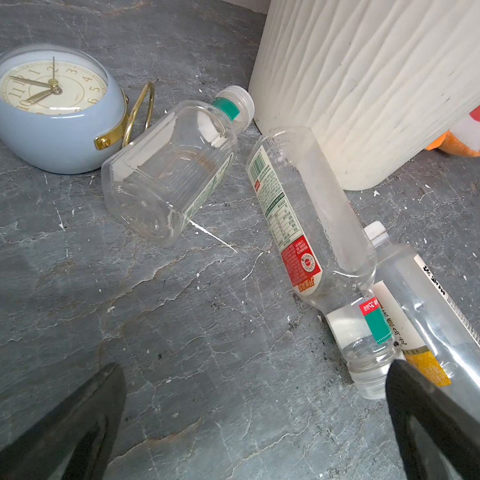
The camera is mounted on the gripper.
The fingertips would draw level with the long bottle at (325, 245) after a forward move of 4.2 inches.
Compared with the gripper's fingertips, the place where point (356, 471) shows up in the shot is lower.
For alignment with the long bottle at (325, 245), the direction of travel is right.
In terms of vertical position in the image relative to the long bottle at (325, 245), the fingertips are further down.
